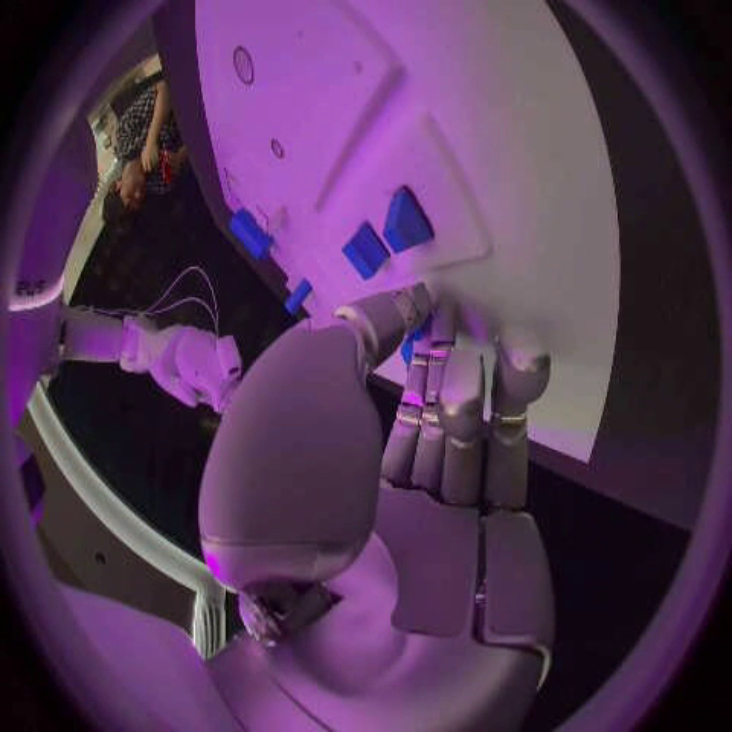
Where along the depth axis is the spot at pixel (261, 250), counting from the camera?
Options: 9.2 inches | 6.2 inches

9.2 inches

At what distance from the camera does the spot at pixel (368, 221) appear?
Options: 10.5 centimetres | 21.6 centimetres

10.5 centimetres

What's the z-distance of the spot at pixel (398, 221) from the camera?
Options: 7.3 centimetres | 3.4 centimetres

7.3 centimetres

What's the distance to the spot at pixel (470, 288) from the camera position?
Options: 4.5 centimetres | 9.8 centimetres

9.8 centimetres

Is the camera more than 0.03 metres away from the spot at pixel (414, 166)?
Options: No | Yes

Yes

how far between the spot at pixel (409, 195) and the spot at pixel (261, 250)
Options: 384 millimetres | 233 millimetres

233 millimetres

